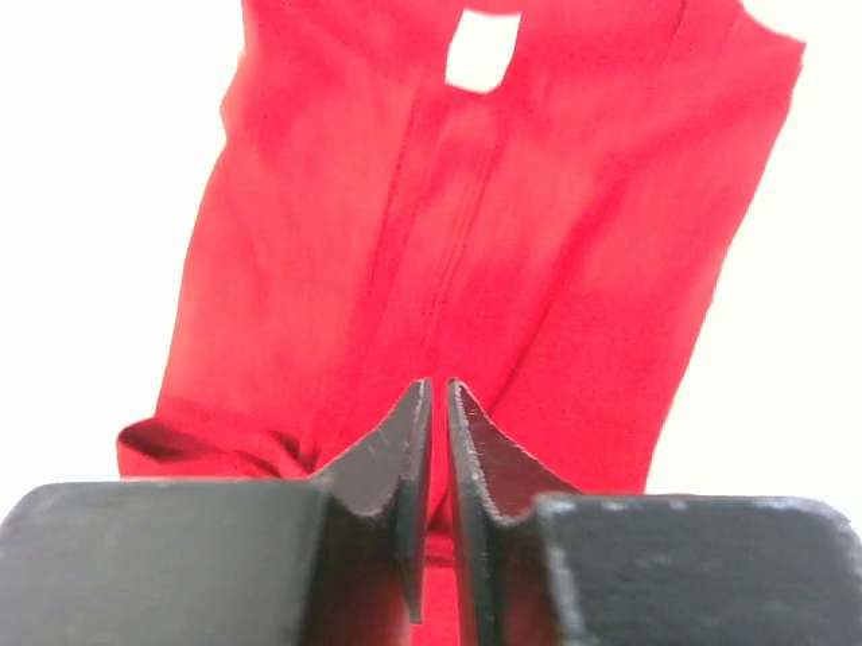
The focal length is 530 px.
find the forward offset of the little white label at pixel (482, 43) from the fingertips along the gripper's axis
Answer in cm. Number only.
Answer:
16.1
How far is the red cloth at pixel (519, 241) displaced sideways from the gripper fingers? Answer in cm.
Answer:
right: 3.5
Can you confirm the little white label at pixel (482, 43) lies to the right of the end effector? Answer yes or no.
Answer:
Yes.
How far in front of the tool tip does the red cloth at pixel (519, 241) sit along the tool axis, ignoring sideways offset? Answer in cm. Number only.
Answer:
9.4
